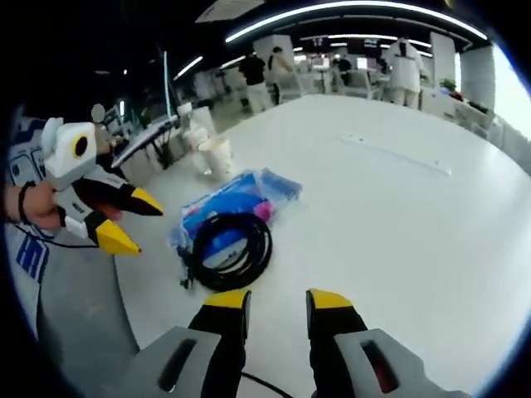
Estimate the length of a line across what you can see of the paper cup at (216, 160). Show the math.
True size ≈ 5.4 cm
Opposite edges: (207, 165), (232, 153)
Size in pixels = √((232 − 207)² + (165 − 153)²) = 28 px
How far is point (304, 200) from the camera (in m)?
0.265
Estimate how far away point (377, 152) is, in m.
0.323
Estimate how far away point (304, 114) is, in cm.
60.2
